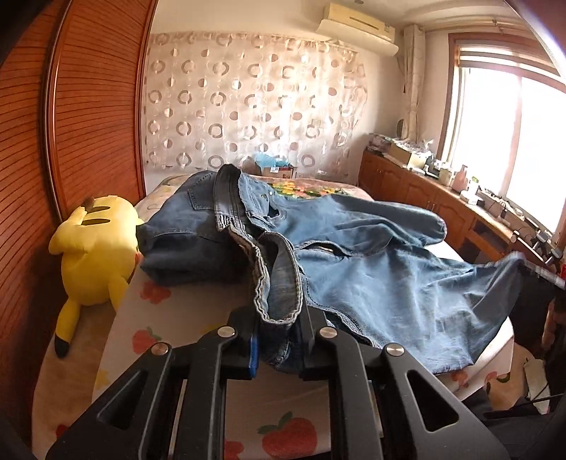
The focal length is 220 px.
Compare the depth of point (394, 206) and point (317, 149); which is closer to the camera? Answer in JSON.
Answer: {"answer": "point (394, 206)"}
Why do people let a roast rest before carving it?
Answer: Resting helps the meat keep its juices when it's cut.
How far is the point at (169, 311) from where the picture was taken? Report lengths in m. Answer in JSON.
Answer: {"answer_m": 0.23}
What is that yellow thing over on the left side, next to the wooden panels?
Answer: It's a Pikachu toy, seen from behind.
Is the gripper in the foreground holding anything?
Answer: Yes, it's gripping a piece of blue denim clothing.
What distance is point (379, 106) from the camera at? Report lengths in m. Answer in JSON.
Answer: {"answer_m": 1.89}
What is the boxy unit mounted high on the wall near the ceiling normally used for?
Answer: Cooling the room's air
